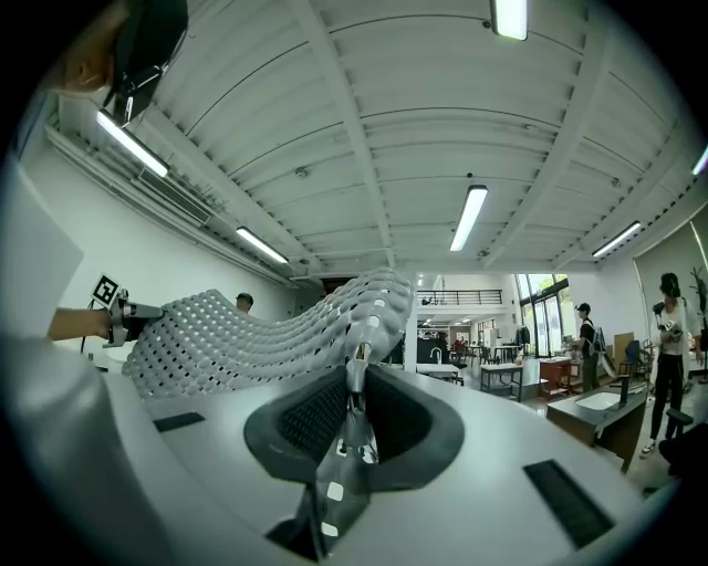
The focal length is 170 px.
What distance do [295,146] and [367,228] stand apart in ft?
5.03

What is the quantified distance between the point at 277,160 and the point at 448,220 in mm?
2334

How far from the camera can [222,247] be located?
2613mm

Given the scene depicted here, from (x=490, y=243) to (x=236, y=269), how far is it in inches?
205.15

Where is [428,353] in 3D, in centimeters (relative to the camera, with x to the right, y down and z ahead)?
(138.6, 131.6, 290.1)

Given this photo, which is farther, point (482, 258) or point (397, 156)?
point (482, 258)

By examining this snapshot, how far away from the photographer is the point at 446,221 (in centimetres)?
217.3

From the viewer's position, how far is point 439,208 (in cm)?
195.4

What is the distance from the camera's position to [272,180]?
5.704 feet

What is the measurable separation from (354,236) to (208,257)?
295.0 centimetres

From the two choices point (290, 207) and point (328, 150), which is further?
point (290, 207)

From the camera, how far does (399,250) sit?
3102 millimetres

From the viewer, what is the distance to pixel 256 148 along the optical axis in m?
1.30

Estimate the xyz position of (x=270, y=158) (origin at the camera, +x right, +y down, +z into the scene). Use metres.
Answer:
(-0.924, -1.362, 1.440)

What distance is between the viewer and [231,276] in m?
3.22

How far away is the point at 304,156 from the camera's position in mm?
1444

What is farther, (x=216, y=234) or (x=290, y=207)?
(x=216, y=234)

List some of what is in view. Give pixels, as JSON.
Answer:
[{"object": "mat", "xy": [245, 325]}]
